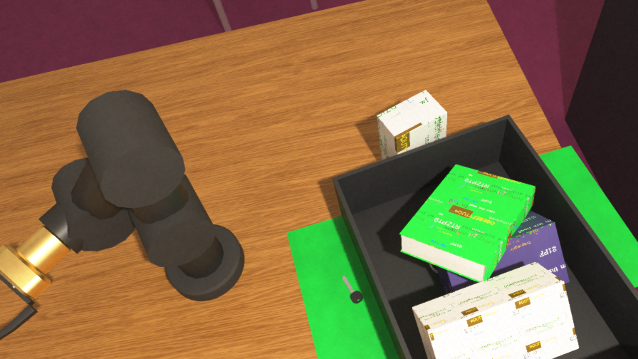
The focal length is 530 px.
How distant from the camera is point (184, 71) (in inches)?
47.52

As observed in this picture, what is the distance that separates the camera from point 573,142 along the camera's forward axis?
1.686 meters

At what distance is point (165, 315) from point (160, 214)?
0.253 meters

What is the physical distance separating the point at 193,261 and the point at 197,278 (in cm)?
6.0

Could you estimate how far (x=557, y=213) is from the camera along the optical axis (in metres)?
0.786

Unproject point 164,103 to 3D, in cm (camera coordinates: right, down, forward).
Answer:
(-33.9, -16.6, 116.0)

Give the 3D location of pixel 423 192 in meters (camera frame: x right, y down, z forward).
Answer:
(0.182, 0.023, 0.926)

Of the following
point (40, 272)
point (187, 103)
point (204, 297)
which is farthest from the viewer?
point (187, 103)

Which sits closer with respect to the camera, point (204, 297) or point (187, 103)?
point (204, 297)

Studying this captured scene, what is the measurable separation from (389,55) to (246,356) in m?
0.674

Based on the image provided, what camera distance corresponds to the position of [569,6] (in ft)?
6.628

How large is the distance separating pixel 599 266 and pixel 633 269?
0.120 m

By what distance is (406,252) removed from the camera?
0.753 meters

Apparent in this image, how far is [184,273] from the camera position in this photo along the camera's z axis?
87.8cm

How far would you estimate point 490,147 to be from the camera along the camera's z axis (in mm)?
890

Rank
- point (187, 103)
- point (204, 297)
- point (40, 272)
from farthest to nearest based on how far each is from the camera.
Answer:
point (187, 103), point (204, 297), point (40, 272)

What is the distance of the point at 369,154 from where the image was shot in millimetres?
993

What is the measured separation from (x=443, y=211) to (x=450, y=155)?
0.479ft

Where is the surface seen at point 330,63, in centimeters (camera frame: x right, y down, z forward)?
(2.5, -25.0, 114.4)

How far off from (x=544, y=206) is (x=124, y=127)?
617 mm

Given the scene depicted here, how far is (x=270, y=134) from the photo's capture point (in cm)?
106.1

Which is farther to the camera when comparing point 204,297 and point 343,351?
point 204,297

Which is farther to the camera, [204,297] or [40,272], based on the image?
[204,297]
